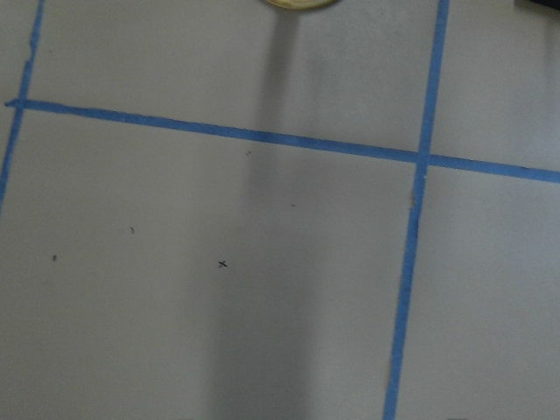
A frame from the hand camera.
**Looking at this photo, what's the depth of the point at (222,32)? A rough figure will do. Tell me briefly.**
The camera is 16 inches from the point at (222,32).

**Estimate the distance from the camera to the point at (198,298). A rough figure will do. Tell me briefly.**
The depth is 15 inches.

**Which one's further back, the point at (456,395) or the point at (135,97)? Tell me briefly.**
The point at (135,97) is the more distant one.

**The point at (373,278): less than 10 inches from camera?**
nope

